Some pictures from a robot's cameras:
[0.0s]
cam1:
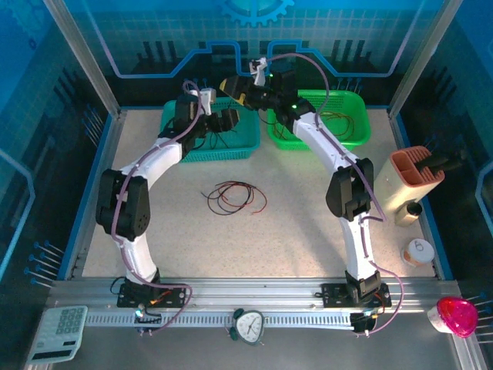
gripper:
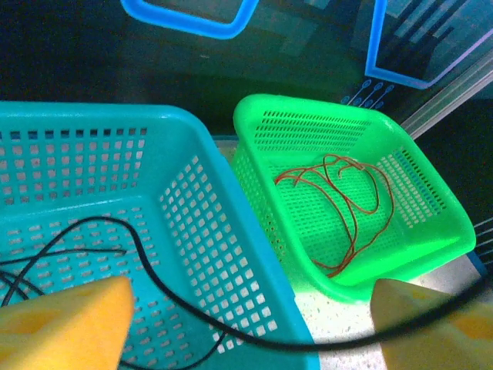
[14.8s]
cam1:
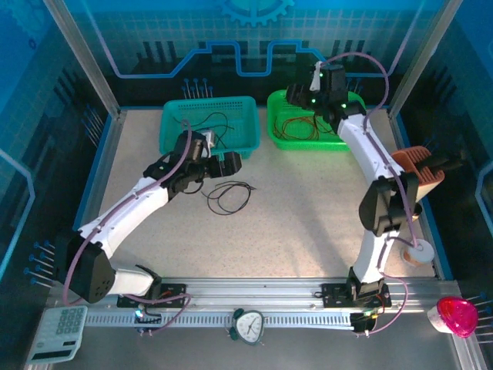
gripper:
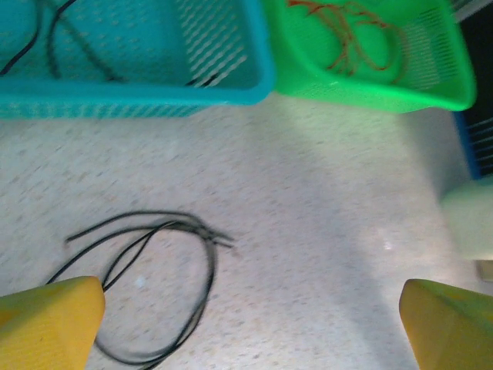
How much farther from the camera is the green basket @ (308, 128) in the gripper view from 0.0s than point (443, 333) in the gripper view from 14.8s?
386 millimetres.
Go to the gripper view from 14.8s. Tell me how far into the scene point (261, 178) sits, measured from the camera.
349 millimetres.
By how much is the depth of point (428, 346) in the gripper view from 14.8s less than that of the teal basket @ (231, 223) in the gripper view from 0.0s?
175 millimetres.
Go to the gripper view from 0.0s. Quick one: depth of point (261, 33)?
341 millimetres.
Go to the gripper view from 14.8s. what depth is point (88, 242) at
249 millimetres.
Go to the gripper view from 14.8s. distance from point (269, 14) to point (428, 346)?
318 millimetres.
